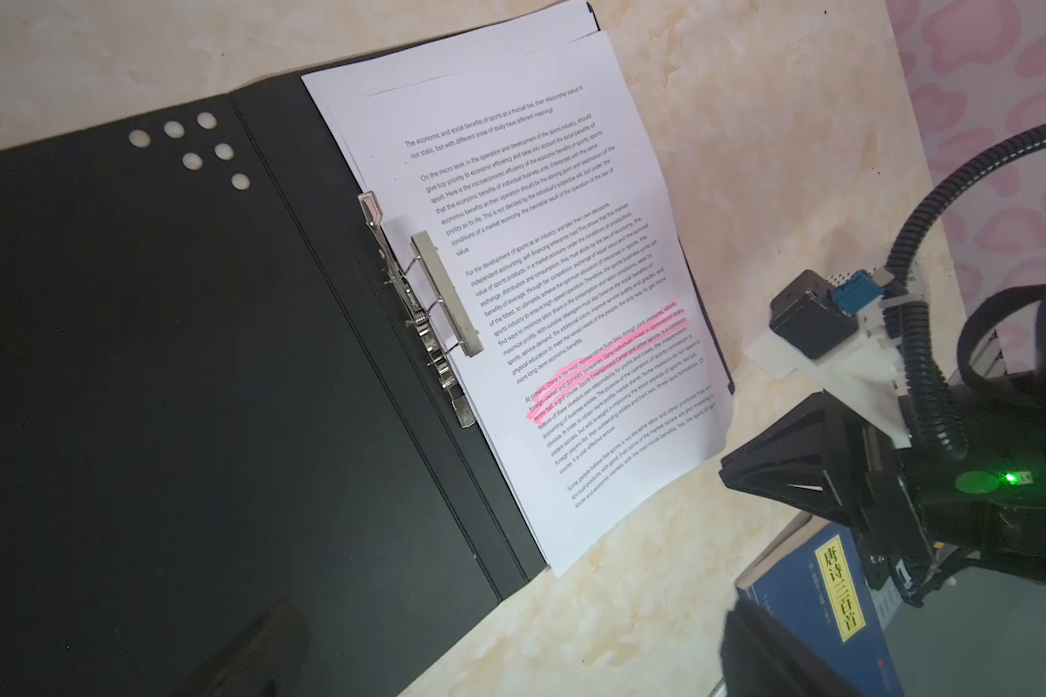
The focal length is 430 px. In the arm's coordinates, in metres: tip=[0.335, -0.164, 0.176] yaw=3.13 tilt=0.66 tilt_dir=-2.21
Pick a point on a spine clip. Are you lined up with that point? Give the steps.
Spine clip: at (439, 300)
Going straight down, the gripper lands at: (386, 489)
Gap right in the image ≈ 0.025 m
Gap up in the image ≈ 0.100 m
Image right, in the arm's axes = (cos(yaw), sin(yaw)) = (cos(3.13), sin(3.13)) = (-1.000, 0.012)
Image up, in the arm's axes = (-sin(yaw), cos(yaw)) = (-0.012, -1.000)
Move = gap right × image right + gap up × image up = 0.025 × (-1.000, 0.012) + 0.100 × (-0.012, -1.000) = (-0.026, -0.100) m
Goal = tip + move = (0.335, -0.164) + (-0.026, -0.100) = (0.309, -0.264) m
Distance to move = √((-0.026)² + (-0.100)²) = 0.103 m
Lined up (within 0.02 m)? 0.103 ≥ 0.02, so no
